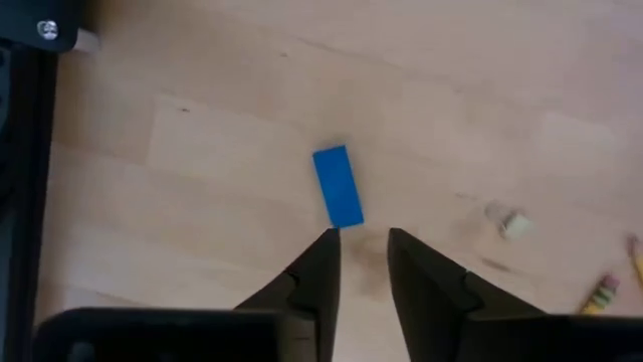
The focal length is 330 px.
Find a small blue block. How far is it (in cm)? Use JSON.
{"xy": [332, 161], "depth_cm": 18.6}
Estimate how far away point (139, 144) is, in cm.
19.2
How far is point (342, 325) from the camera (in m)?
0.210
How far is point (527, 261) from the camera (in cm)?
19.6
